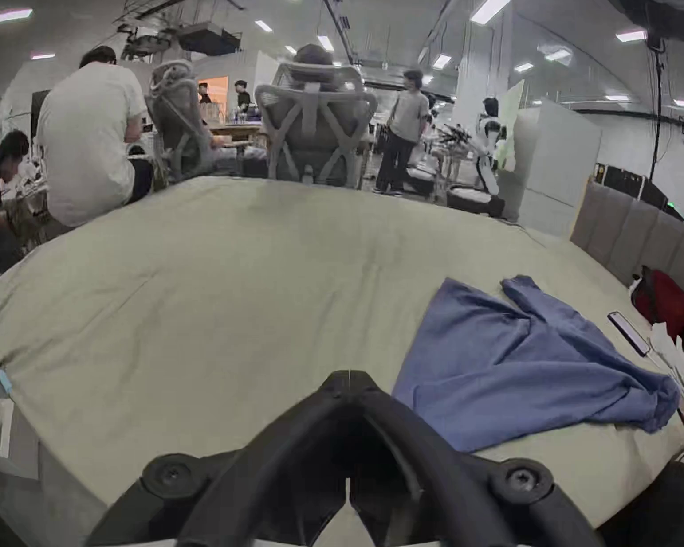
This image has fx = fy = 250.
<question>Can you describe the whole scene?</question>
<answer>A dark gripper reaches over a wide surface covered in a pale beige cloth, with a blue piece of fabric lying on the right side. Beyond it are mesh-backed office chairs, several people sitting or standing, and a black-and-white robot-like figure. The room is large, with bright strip lights on the ceiling.</answer>
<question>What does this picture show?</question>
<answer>A gripper is held over a cloth-covered surface with a crumpled blue piece of fabric on it, in a busy indoor workspace with people and chairs in the background.</answer>
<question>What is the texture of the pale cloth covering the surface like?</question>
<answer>It is plain, with soft wrinkles and creases.</answer>
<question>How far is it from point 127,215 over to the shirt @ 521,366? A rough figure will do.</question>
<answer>40 inches.</answer>
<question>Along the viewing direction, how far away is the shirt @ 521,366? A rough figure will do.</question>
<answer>10 inches.</answer>
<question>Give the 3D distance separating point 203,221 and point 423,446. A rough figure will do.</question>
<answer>27 inches.</answer>
